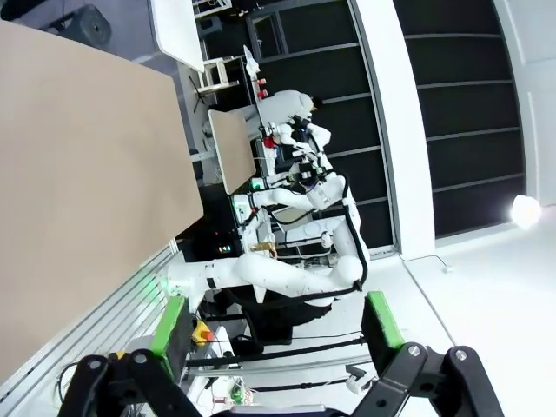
the spot at pixel 446,51 camera range:
13.7 ft
the spot at pixel 167,263 camera range:
3.8 ft
the spot at pixel 398,285 camera range:
14.1 ft
the spot at pixel 426,123 camera range:
14.9 ft
the spot at pixel 391,282 camera range:
14.4 ft
the spot at pixel 356,319 camera range:
12.6 ft
the spot at pixel 347,95 depth from viewpoint:
15.1 ft
